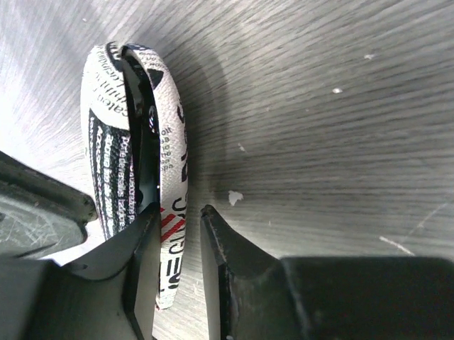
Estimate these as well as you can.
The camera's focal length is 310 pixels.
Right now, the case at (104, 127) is 61 millimetres from the gripper tips.
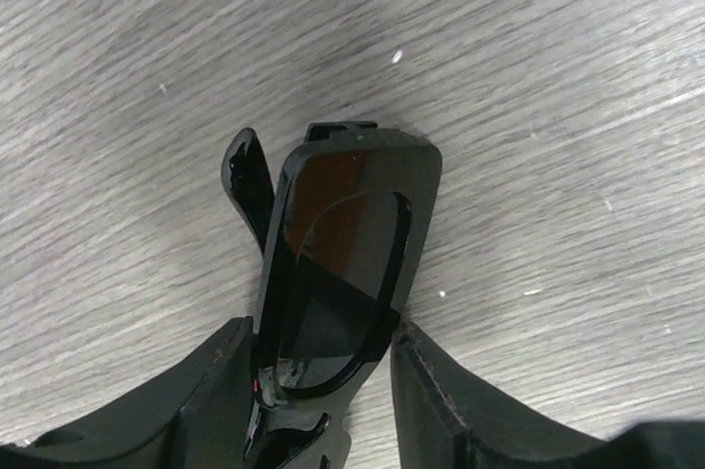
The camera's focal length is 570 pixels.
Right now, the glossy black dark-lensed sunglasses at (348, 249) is 37 millimetres from the gripper tips.
